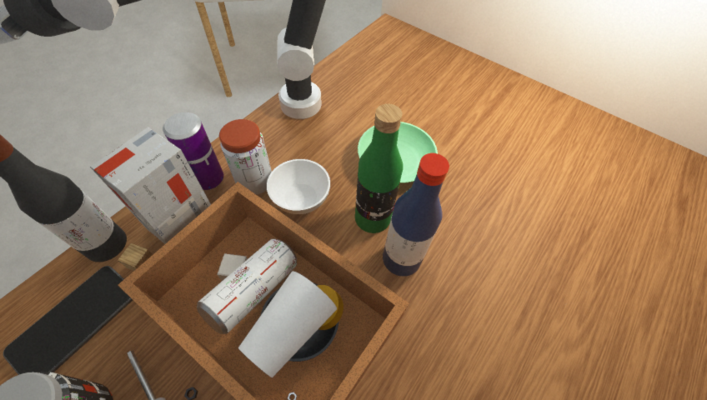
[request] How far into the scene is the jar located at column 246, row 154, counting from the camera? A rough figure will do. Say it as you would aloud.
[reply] Five hundred thirty-three millimetres.
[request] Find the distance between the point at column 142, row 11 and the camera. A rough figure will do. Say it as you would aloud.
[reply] Two thousand ten millimetres.
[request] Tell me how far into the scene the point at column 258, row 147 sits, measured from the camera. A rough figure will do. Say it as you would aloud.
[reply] Five hundred forty-one millimetres.
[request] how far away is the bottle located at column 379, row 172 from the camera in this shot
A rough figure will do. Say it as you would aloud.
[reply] Four hundred sixty-four millimetres.
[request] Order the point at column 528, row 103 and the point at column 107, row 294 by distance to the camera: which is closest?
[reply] The point at column 107, row 294.
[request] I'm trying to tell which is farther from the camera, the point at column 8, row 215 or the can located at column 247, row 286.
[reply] The point at column 8, row 215.
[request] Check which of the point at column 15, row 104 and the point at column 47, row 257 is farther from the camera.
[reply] The point at column 15, row 104.
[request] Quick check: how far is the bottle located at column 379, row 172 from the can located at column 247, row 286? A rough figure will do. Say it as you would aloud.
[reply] Two hundred nineteen millimetres.
